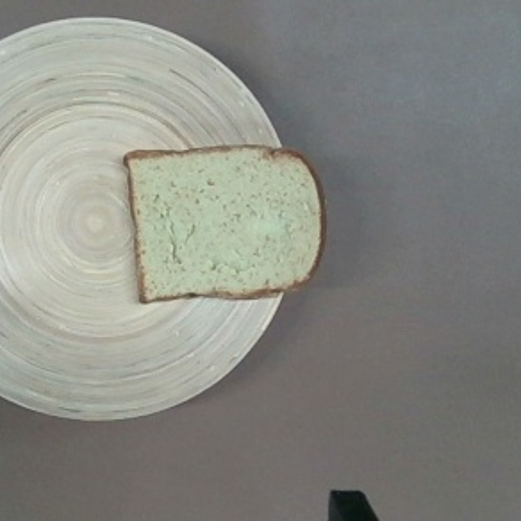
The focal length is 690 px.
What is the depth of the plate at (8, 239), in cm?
52.0
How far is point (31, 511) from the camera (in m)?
0.581
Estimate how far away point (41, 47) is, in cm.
51.0
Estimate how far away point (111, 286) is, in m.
0.550
